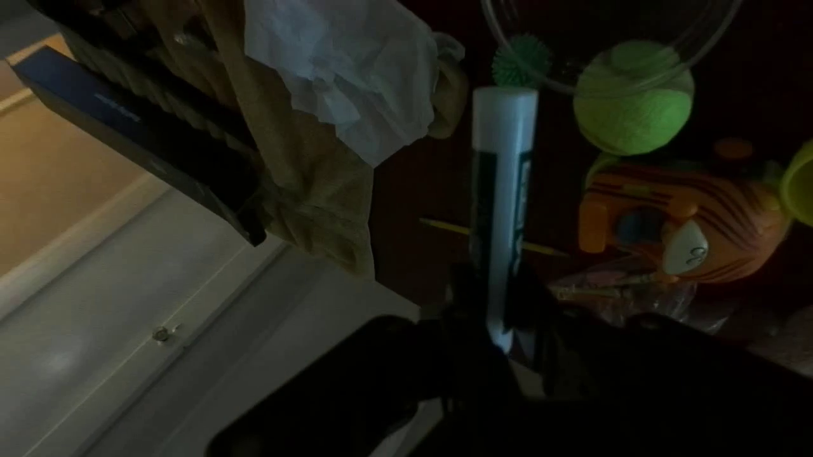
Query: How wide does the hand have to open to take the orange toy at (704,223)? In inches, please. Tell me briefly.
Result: A grasp on the orange toy at (704,223) requires a jaw opening of about 2.9 in.
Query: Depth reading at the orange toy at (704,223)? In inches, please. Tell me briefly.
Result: The depth of the orange toy at (704,223) is 10.9 in.
